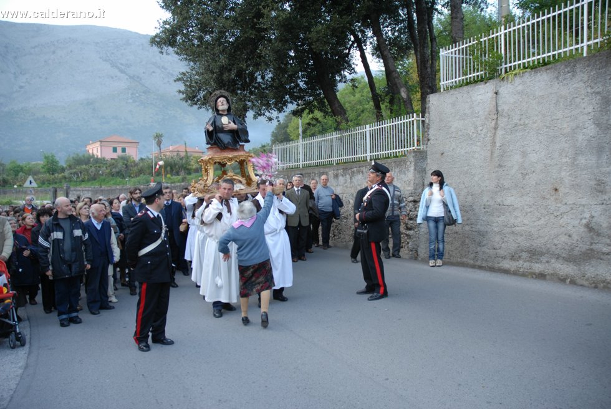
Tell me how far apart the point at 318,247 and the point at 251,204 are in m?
8.84

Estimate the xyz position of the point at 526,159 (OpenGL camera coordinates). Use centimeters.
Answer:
(413, 83, -927)

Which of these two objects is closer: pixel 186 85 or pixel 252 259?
pixel 252 259

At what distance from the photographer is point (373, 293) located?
7938mm

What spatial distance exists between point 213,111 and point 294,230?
143 inches

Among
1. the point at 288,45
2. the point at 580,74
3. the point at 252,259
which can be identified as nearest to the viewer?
the point at 252,259

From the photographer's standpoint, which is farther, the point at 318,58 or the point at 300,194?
the point at 318,58

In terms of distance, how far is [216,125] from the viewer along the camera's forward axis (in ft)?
32.9

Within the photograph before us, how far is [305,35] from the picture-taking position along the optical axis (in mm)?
15672

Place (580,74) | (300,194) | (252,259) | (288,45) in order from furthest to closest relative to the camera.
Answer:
(288,45)
(300,194)
(580,74)
(252,259)

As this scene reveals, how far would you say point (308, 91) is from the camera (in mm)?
19719

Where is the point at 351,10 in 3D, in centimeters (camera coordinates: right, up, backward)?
(151, 631, -1614)

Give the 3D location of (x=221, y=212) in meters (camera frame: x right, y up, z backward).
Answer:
(-1.26, -0.12, -7.43)

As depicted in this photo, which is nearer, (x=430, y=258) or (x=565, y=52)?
(x=565, y=52)

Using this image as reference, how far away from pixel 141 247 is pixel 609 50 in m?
7.63

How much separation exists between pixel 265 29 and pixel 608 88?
11458mm

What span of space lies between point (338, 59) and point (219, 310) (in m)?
13.7

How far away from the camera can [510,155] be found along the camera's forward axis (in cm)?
958

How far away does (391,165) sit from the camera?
507 inches

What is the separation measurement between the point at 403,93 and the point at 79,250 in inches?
465

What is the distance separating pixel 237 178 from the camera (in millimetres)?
9844

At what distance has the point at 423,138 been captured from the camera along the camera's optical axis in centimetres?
1234

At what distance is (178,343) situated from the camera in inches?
237
